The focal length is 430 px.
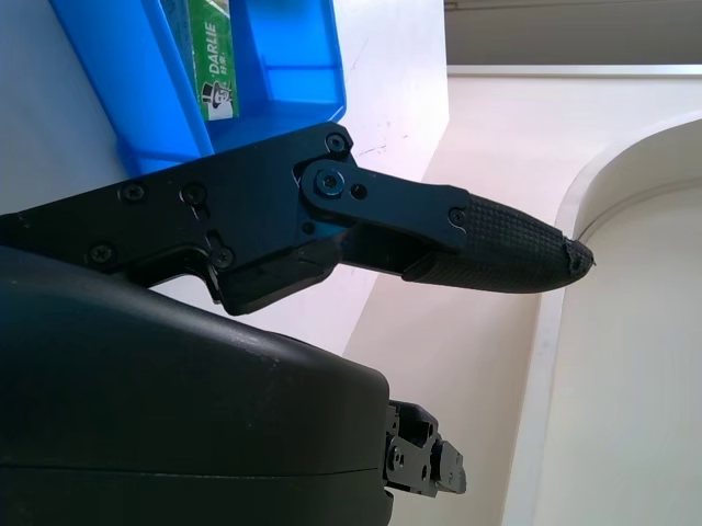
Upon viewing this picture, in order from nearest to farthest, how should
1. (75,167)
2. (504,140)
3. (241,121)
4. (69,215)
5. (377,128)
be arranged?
(69,215) → (75,167) → (241,121) → (377,128) → (504,140)

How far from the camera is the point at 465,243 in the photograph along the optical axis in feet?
0.301

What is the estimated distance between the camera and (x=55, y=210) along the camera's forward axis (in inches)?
2.89

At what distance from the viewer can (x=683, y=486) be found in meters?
0.663

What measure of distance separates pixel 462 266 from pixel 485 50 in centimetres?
138.4

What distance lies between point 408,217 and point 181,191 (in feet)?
0.146

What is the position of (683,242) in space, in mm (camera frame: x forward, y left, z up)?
(869, -660, 44)

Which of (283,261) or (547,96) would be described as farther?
(547,96)

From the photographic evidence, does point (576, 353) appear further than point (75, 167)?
Yes

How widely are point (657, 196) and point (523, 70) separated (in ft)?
1.562

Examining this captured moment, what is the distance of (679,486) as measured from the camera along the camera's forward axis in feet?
2.181

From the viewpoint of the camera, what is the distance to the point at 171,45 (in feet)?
0.623

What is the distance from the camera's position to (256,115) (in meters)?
0.345

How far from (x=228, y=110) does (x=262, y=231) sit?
0.236 meters

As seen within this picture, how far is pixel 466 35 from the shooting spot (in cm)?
128.8

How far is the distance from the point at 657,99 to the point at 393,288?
719 mm

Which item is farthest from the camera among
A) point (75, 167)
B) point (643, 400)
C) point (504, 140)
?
point (504, 140)

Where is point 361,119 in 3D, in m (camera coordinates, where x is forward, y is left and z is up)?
(0.527, -0.002, 0.176)

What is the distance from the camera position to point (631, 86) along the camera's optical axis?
986mm

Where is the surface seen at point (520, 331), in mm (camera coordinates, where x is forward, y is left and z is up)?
(835, -311, -131)

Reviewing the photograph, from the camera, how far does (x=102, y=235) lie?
0.075 metres

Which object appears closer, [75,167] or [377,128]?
[75,167]

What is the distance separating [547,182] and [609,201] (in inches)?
5.49
